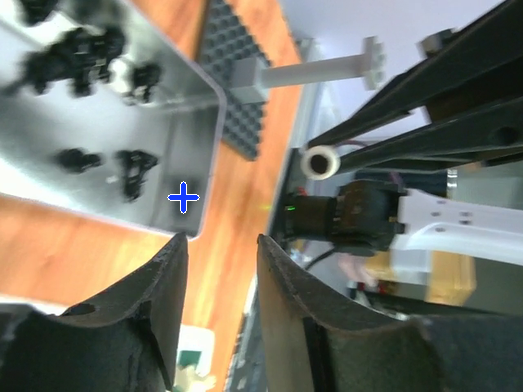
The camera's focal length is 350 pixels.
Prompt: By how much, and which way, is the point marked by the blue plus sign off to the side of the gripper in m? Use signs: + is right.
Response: -0.030

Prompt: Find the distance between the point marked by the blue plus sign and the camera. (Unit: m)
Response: 0.264

